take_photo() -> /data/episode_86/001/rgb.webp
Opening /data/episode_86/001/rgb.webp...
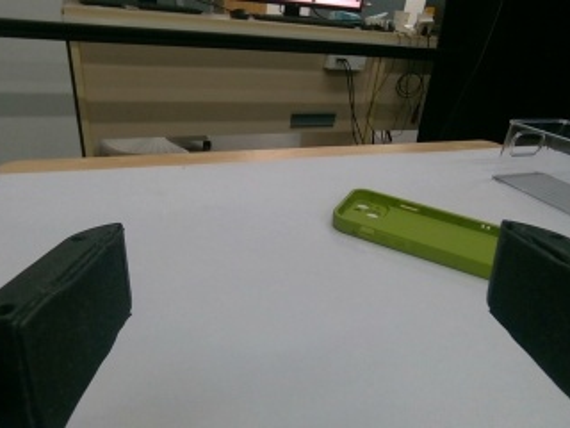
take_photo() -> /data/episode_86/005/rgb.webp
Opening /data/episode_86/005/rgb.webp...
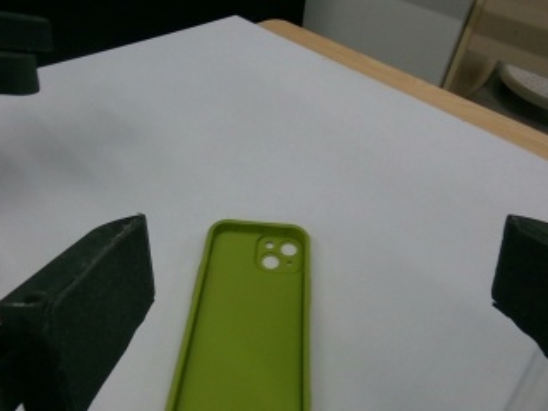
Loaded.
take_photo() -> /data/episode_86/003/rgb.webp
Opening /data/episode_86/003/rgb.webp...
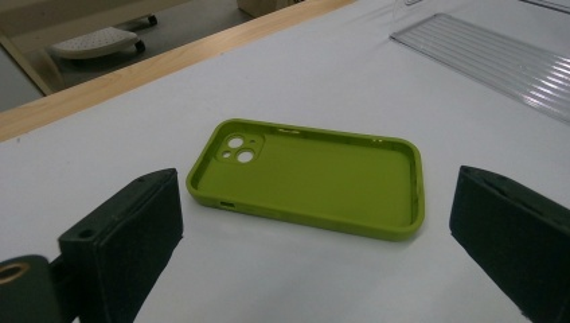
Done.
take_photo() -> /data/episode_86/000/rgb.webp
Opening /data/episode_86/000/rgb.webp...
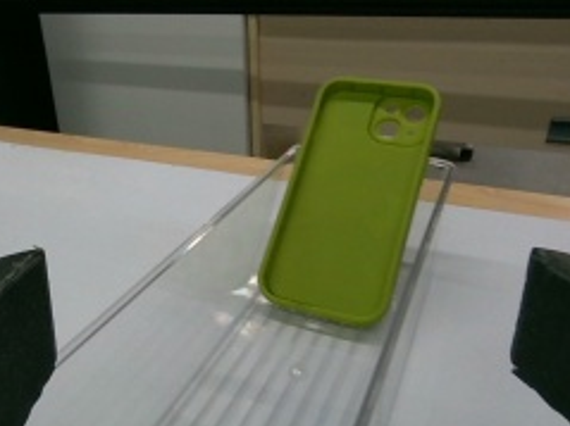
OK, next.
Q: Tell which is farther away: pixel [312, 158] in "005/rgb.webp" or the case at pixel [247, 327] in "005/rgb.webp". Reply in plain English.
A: Pixel [312, 158] in "005/rgb.webp" is further away.
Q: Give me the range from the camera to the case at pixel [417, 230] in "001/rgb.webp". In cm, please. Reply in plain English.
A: The camera is 34.8 cm from the case at pixel [417, 230] in "001/rgb.webp".
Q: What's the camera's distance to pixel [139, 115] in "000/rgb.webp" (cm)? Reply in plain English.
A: The depth is 174.6 cm.
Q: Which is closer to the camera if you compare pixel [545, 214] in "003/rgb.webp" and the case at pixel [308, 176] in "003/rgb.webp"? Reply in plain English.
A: The nearer one is pixel [545, 214] in "003/rgb.webp".
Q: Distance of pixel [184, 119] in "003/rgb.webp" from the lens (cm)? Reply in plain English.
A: 26.3 cm.
